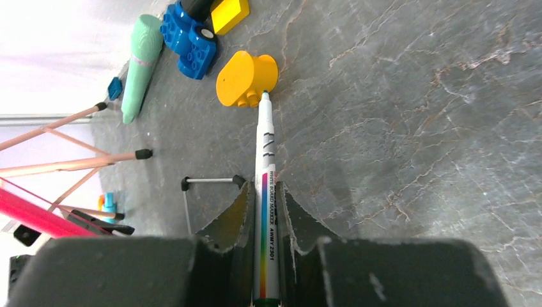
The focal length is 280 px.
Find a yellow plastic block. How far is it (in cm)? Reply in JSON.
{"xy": [246, 78], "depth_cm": 25.4}
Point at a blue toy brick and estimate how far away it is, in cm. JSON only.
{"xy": [191, 35], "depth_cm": 31.4}
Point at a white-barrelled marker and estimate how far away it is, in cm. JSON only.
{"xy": [265, 147], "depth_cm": 14.7}
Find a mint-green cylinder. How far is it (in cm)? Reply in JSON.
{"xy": [142, 64], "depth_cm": 43.5}
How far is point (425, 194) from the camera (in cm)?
18.5
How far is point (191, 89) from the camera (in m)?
0.39
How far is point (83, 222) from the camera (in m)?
0.45
